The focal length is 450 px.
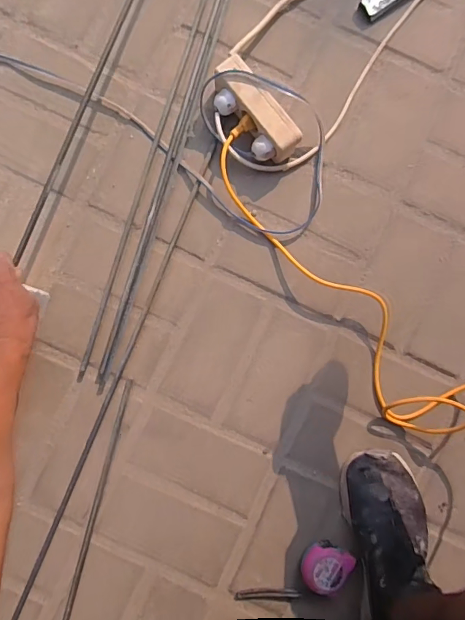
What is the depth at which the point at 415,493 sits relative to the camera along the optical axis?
65.1cm

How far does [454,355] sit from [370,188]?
287 millimetres

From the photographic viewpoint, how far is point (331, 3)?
2.305ft

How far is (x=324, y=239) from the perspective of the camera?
2.248ft

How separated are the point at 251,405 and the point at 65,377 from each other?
279 millimetres

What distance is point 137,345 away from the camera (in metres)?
0.667

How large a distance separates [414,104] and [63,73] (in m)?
0.547

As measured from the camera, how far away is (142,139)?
0.679 meters

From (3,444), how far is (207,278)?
0.354m

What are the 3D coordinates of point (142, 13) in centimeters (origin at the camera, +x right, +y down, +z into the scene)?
(-13.9, -45.8, 69.3)

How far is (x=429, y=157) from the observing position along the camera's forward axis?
69.8cm

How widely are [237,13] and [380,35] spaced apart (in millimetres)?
227

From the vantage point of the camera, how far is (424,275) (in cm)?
68.9

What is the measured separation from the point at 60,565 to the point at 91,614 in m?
0.080

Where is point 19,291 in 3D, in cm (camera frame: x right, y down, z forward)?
(-25.4, -2.2, 53.5)

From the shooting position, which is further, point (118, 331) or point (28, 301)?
point (118, 331)

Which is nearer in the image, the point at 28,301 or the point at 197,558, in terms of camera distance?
the point at 28,301

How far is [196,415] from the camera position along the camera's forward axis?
0.671m

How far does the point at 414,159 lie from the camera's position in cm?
69.9

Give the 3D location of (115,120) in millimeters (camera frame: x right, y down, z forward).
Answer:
(-179, -288, 681)
